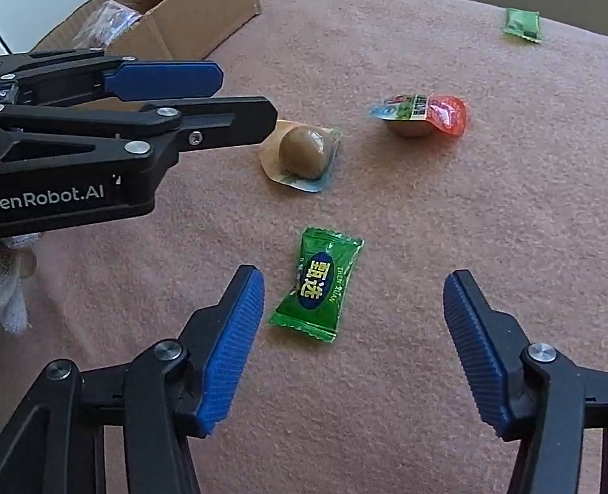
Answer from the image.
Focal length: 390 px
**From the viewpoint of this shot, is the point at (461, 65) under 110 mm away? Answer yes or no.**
No.

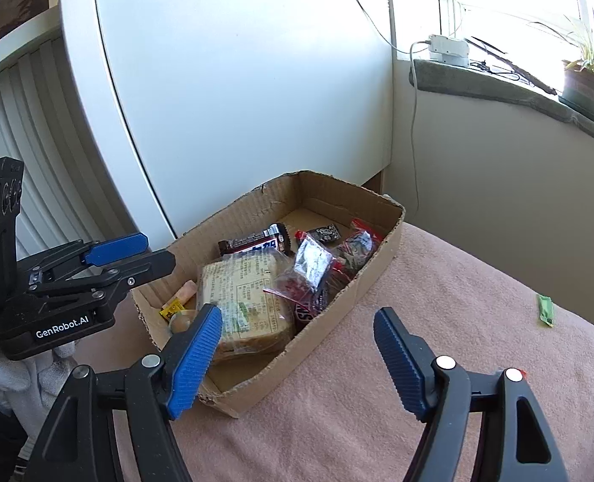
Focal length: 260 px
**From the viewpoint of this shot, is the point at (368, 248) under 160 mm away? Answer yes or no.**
No.

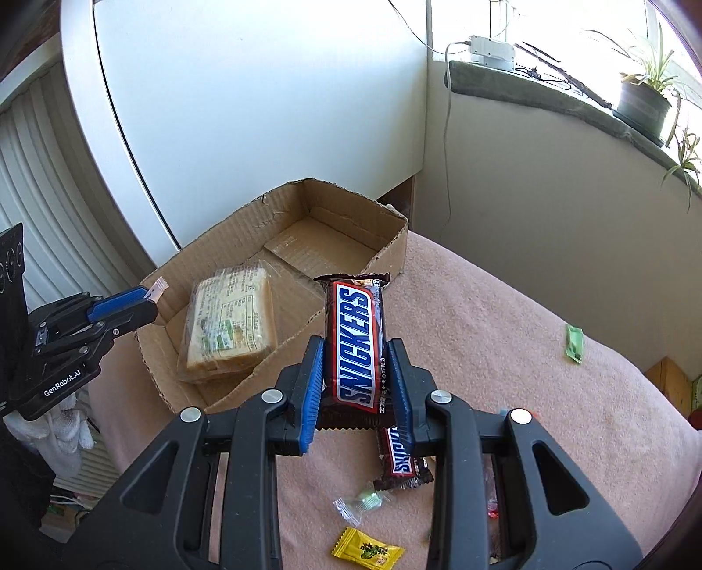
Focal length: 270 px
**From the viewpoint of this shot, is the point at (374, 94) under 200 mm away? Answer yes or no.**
No.

